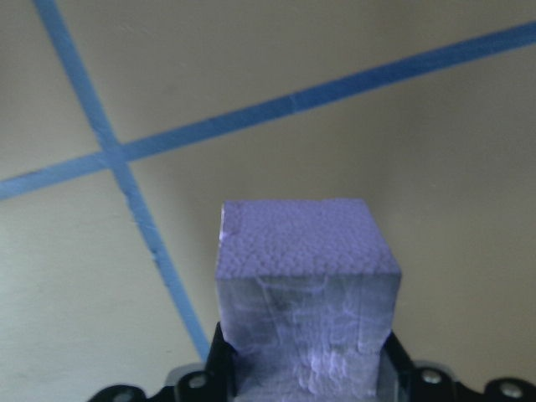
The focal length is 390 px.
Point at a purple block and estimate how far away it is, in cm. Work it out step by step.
Pixel: (307, 272)
Edges: (220, 301), (395, 299)
Size in the image = √((395 - 220)² + (301 - 299)²) = 175 px
Actual size ≈ 5.6 cm
Depth = focal length × actual size / size in the image = 390 × 5.6 / 175 = 12.5 cm
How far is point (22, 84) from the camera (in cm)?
19.2
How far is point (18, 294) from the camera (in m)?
0.238
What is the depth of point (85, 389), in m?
0.267
